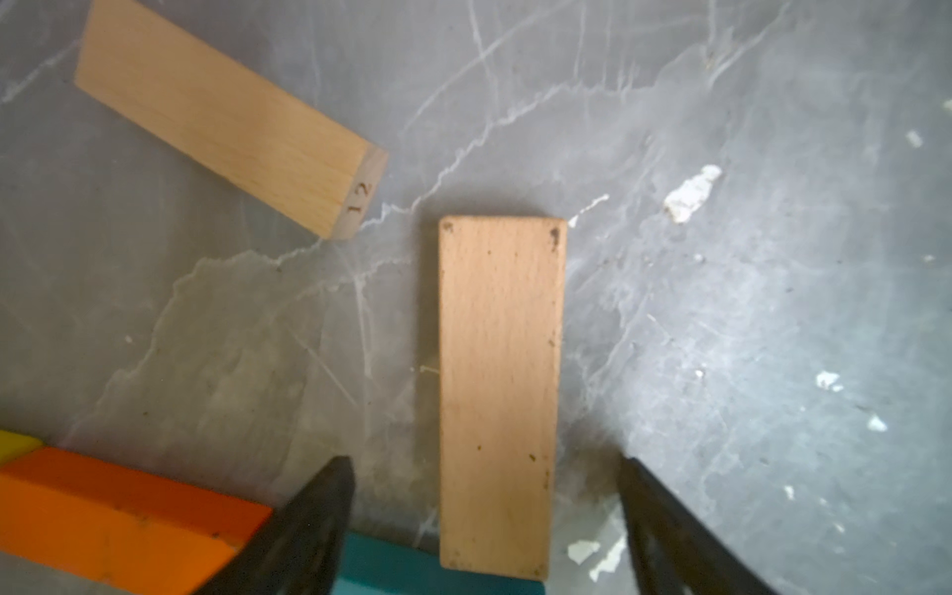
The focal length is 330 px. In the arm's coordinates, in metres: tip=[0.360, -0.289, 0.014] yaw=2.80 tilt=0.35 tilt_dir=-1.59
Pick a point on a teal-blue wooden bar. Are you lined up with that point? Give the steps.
Teal-blue wooden bar: pixel (381, 566)
Spot straight below the gripper: (479, 476)
Gap right in the image ~ -0.030 m
Gap up in the image ~ -0.027 m
Image right, in the arm's axes = (cos(yaw), sin(yaw)) = (cos(2.80), sin(2.80)) = (-0.942, 0.335)
Image up, in the arm's axes = (-sin(yaw), cos(yaw)) = (-0.335, -0.942)
Move = gap right * image right + gap up * image up = -0.030 * (-0.942, 0.335) + (-0.027) * (-0.335, -0.942) = (0.037, 0.015) m
New position = tip + move = (0.360, -0.289) + (0.037, 0.015) = (0.397, -0.274) m
Length of the move = sqrt(0.037**2 + 0.015**2) = 0.040 m
Lined up (within 0.02 m)? 0.040 >= 0.02, so no
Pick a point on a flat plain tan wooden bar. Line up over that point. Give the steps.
Flat plain tan wooden bar: pixel (500, 397)
Spot straight below the gripper: (479, 476)
Gap right in the image ~ 0.007 m
Gap up in the image ~ 0.026 m
Image right, in the arm's axes = (cos(yaw), sin(yaw)) = (cos(2.80), sin(2.80)) = (-0.942, 0.335)
Image up, in the arm's axes = (-sin(yaw), cos(yaw)) = (-0.335, -0.942)
Move = gap right * image right + gap up * image up = 0.007 * (-0.942, 0.335) + 0.026 * (-0.335, -0.942) = (-0.015, -0.022) m
New position = tip + move = (0.360, -0.289) + (-0.015, -0.022) = (0.345, -0.311) m
Length of the move = sqrt((-0.015)**2 + (-0.022)**2) = 0.027 m
Lined up to begin with (within 0.02 m)? 0.027 >= 0.02, so no
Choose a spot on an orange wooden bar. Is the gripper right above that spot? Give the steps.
Orange wooden bar: pixel (118, 519)
Spot straight below the gripper: (479, 476)
Gap right in the image ~ -0.111 m
Gap up in the image ~ -0.016 m
Image right, in the arm's axes = (cos(yaw), sin(yaw)) = (cos(2.80), sin(2.80)) = (-0.942, 0.335)
Image up, in the arm's axes = (-sin(yaw), cos(yaw)) = (-0.335, -0.942)
Move = gap right * image right + gap up * image up = -0.111 * (-0.942, 0.335) + (-0.016) * (-0.335, -0.942) = (0.110, -0.022) m
New position = tip + move = (0.360, -0.289) + (0.110, -0.022) = (0.470, -0.311) m
Length of the move = sqrt(0.110**2 + (-0.022)**2) = 0.112 m
Lined up (within 0.02 m)? 0.112 >= 0.02, so no
